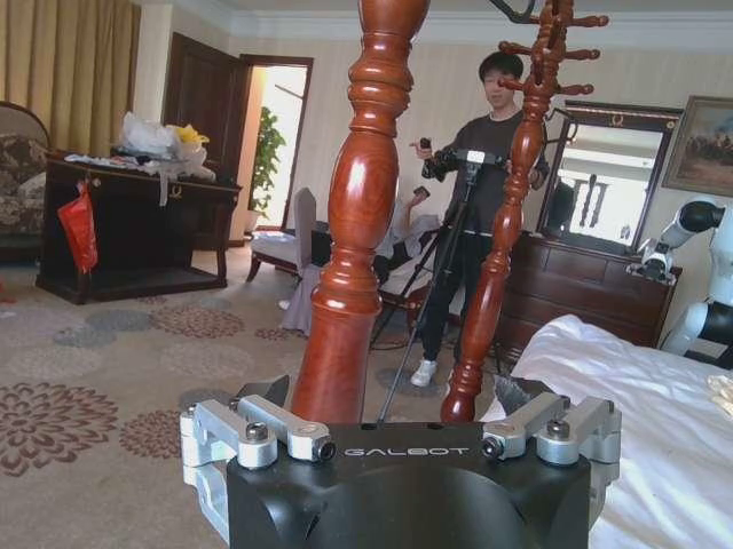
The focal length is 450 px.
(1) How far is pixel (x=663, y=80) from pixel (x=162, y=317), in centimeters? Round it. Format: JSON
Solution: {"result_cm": 365}
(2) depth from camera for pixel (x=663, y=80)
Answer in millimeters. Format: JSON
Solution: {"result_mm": 3074}
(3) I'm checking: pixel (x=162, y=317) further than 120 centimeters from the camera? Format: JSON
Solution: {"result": true}
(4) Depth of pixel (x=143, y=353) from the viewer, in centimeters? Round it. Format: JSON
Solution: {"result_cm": 216}
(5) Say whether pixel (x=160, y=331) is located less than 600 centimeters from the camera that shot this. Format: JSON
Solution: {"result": true}
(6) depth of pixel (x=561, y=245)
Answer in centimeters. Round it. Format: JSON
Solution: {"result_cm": 302}
